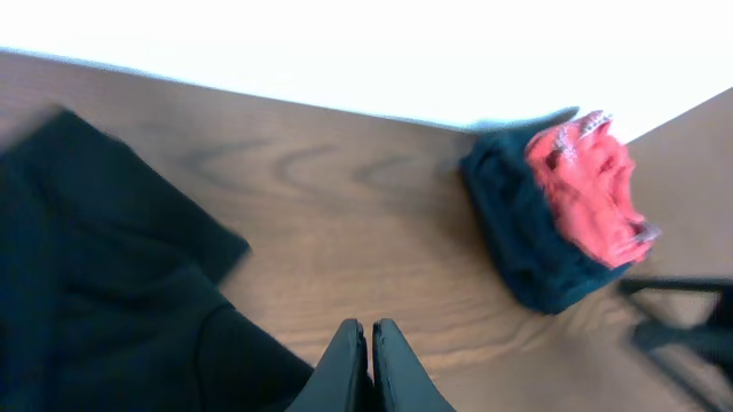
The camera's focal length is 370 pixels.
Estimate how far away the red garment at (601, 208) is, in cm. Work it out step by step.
Physical size ≈ 21.5 cm
Endpoints: (562, 124), (626, 262)
Apparent size = √((626 − 562)² + (262 − 124)²) = 152 px
Distance from the camera = focal length × physical size / apparent size = 370 × 21.5 / 152 = 52.3 cm
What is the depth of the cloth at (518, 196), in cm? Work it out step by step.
Physical size ≈ 26.8 cm
Endpoints: (481, 136), (580, 298)
Apparent size = √((580 − 481)² + (298 − 136)²) = 190 px
Distance from the camera = focal length × physical size / apparent size = 370 × 26.8 / 190 = 52.2 cm
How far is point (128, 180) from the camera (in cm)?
32.2
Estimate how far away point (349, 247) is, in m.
0.42
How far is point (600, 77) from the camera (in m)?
0.56
